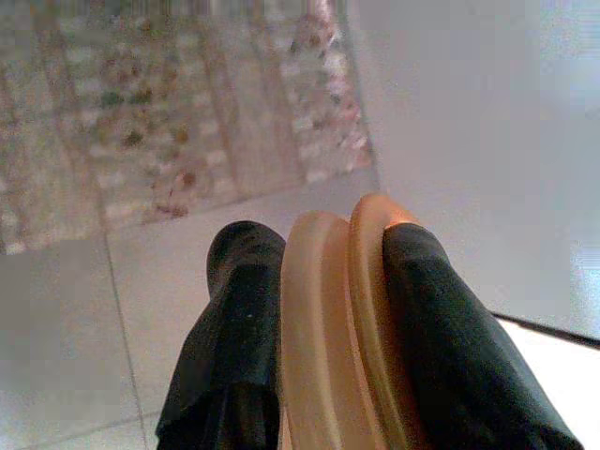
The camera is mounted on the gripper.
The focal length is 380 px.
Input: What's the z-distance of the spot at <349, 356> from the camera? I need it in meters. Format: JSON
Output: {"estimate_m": 0.063}
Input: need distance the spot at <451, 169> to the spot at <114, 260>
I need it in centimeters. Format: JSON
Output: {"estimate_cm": 56.6}
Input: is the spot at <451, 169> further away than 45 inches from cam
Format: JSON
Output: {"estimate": false}
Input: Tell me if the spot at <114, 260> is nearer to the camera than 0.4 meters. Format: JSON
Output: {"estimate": false}
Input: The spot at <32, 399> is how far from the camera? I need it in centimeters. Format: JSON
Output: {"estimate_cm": 62.2}
